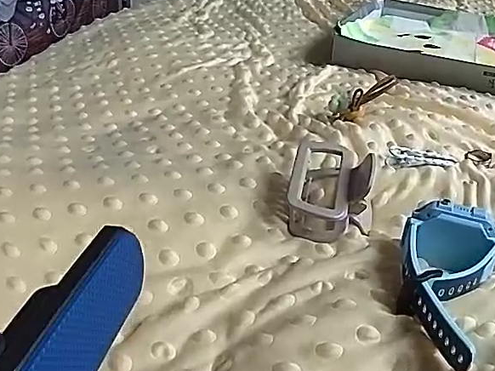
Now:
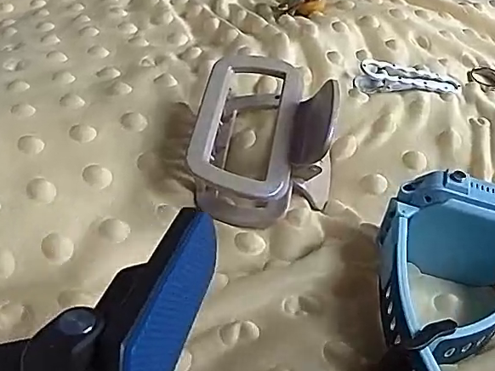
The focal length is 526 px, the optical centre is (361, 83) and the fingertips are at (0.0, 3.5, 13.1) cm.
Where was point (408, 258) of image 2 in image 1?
[417, 247]
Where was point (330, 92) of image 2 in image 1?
[370, 163]
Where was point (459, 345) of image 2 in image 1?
[447, 286]
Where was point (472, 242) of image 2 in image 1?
[457, 239]
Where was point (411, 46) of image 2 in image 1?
[424, 138]
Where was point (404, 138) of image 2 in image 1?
[418, 193]
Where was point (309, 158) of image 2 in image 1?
[358, 198]
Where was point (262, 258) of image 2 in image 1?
[331, 254]
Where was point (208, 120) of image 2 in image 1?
[298, 179]
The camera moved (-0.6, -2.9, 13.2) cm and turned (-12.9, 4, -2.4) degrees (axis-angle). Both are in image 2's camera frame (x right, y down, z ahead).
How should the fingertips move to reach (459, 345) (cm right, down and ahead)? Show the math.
Match in image 1: (447, 286)
Lens distortion: significant, but it mostly cancels in the depth
Without the rotation = (447, 286) rotated by (12.9, -4, 2.4) degrees = (400, 160)
Shift in y = 160 − 345 = -185 px
Pixels from centre = 160 − 83 = 77 px
Depth = (focal length × move down − pixels from centre × move ahead) / shift = (526 × (-2.9) − 77 × 13.2) / (-185) = (-1525.4 − 1016.4) / (-185) = -2541.8 / (-185) = 13.7 cm
Right of the camera ≈ 2.9 cm
Down from the camera ≈ 7.5 cm
Offset = (right, down, depth) − fingertips = (2.9, 7.5, 13.7) − (0.0, 3.5, 13.1) = (2.9, 4.0, 0.6) cm
Between the fingers? no
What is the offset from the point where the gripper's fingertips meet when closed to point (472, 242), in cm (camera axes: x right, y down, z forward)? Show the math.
Match in image 1: (457, 239)
Lens distortion: small
Without the rotation = (457, 239) rotated by (12.9, -4, 2.4) degrees = (412, 118)
Shift in y = 118 − 242 = -124 px
Pixels from centre = 118 − 83 = 35 px
Depth = (focal length × move down − pixels from centre × move ahead) / shift = (526 × (-2.9) − 35 × 13.2) / (-124) = (-1525.4 − 462) / (-124) = -1987.4 / (-124) = 16.0 cm
Right of the camera ≈ 3.6 cm
Down from the camera ≈ 5.1 cm
Offset = (right, down, depth) − fingertips = (3.6, 5.1, 16.0) − (0.0, 3.5, 13.1) = (3.6, 1.6, 2.9) cm
Between the fingers? no
